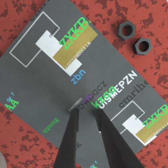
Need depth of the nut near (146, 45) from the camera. About 147 mm.
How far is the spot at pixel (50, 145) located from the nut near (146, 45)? I get 196 mm.
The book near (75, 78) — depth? Roughly 150 mm from the viewpoint.
